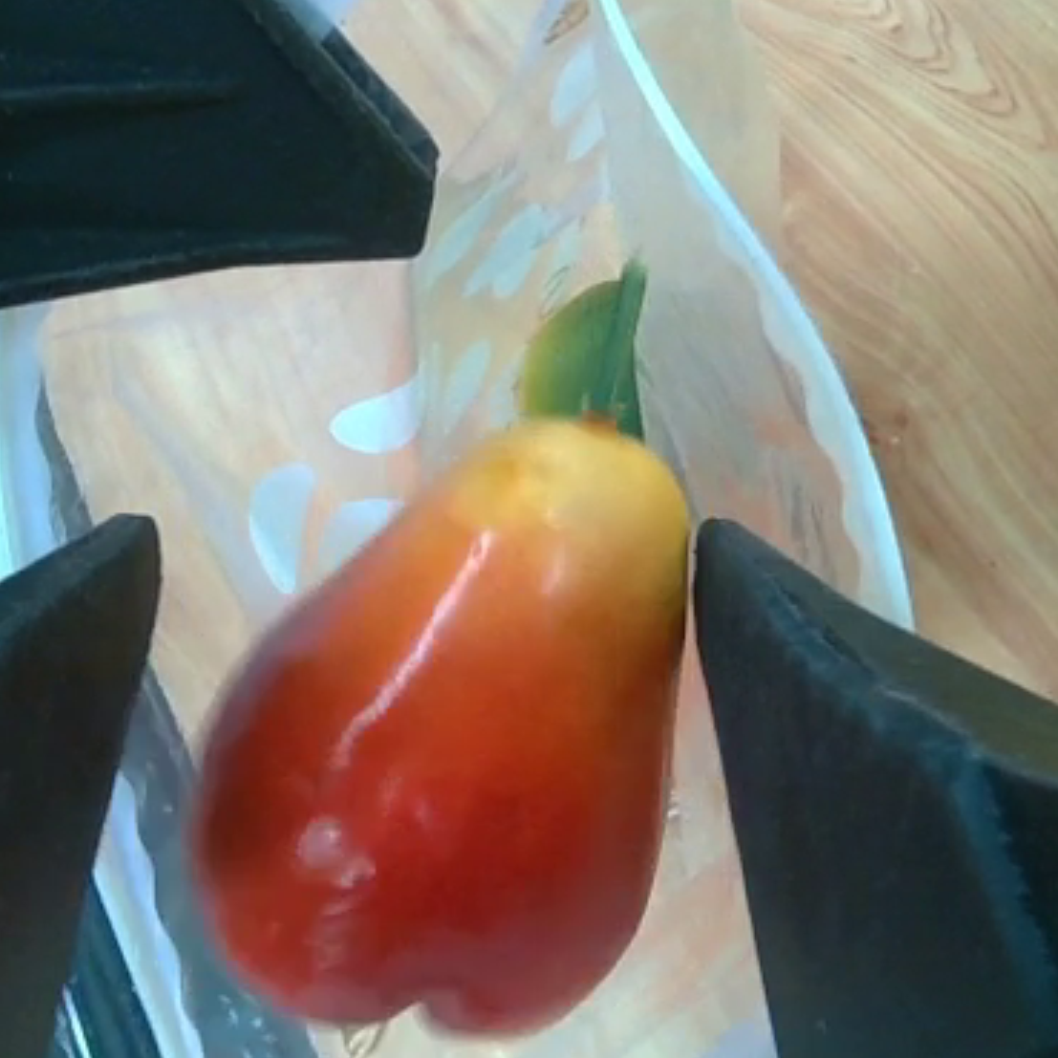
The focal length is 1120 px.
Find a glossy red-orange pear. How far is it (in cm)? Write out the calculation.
Position in the image: (437, 761)
Endpoints: (407, 1008), (466, 458)
Apparent size = sqrt((466 - 407)**2 + (1008 - 458)**2) = 553 px
Physical size ~ 6.4 cm
Distance = focal length * physical size / apparent size = 1120 * 6.4 / 553 = 13.0 cm
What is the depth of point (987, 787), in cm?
6.7
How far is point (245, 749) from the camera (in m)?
0.129
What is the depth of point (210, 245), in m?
0.144
